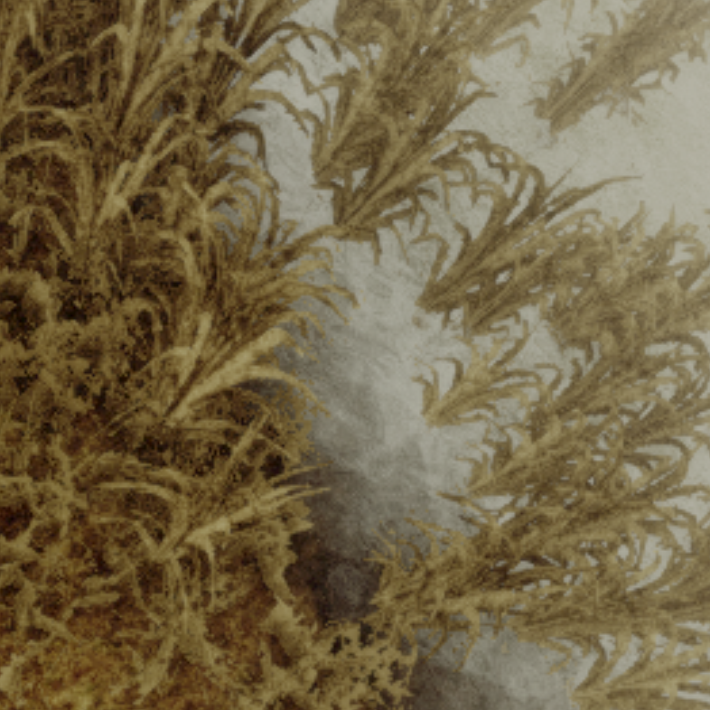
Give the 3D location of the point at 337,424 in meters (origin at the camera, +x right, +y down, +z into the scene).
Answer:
(-0.10, 0.49, 5.73)

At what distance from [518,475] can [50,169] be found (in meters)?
3.42

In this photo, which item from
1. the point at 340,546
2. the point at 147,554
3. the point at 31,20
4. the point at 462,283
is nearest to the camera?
the point at 31,20

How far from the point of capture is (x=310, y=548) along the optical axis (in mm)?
5221

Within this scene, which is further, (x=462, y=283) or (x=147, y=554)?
(x=462, y=283)

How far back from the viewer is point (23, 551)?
4.27 m

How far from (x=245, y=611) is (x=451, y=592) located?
1214 millimetres

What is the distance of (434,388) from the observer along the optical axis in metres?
5.73

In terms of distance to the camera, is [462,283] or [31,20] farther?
[462,283]

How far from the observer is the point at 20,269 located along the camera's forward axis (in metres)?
5.09

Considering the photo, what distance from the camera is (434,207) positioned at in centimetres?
709

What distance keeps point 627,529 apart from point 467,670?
4.58ft

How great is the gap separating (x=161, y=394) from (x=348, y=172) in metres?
2.00

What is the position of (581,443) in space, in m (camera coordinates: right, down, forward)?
(1.32, 0.53, 4.91)

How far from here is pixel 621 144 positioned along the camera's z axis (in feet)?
29.0

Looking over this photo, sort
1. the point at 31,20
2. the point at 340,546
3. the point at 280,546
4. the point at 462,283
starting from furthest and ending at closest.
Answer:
the point at 462,283 → the point at 340,546 → the point at 280,546 → the point at 31,20

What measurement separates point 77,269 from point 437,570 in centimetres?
268

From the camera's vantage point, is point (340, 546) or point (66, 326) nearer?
point (66, 326)

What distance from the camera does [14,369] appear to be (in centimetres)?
454

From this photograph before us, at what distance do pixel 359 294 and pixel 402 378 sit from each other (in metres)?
0.68

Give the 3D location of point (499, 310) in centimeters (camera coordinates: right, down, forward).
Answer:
(105, -28, 618)

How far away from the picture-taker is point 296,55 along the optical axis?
23.0 ft

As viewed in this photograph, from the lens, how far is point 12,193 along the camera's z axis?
17.4 ft
